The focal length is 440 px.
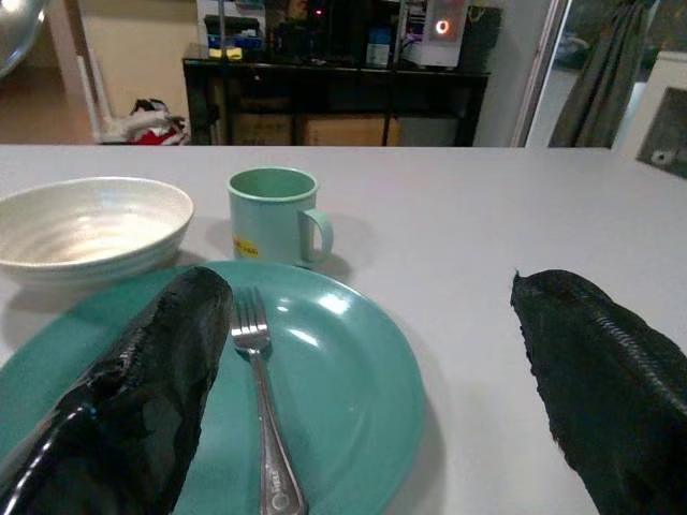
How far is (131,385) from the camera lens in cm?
6.3

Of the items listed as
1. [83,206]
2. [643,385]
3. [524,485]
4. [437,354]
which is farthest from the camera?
[83,206]

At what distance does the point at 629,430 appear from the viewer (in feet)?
0.215

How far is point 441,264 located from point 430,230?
7.2 cm

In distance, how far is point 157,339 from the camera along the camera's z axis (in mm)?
70

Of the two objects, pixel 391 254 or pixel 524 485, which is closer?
pixel 524 485

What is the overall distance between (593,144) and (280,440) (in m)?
1.540

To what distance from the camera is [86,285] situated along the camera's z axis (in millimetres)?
280

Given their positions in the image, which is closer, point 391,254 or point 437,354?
point 437,354

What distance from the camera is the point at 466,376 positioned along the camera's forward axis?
287 mm

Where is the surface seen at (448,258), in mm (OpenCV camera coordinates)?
(105, 3, 427)

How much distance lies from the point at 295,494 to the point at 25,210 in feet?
0.998

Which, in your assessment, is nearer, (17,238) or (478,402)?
(478,402)

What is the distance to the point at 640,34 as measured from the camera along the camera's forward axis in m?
1.277

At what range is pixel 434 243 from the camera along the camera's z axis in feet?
1.486

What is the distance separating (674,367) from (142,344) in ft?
0.260

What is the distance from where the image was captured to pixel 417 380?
0.241 metres

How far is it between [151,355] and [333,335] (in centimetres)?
22.8

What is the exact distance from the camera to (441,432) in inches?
9.72

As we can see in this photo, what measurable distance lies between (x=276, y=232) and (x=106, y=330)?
5.45 inches

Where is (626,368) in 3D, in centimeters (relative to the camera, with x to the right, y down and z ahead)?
(4.3, 1.7, 6.6)

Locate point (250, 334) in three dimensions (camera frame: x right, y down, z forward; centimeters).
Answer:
(-6.0, 5.3, 29.0)

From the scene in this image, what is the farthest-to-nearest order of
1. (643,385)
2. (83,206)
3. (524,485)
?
(83,206) > (524,485) > (643,385)
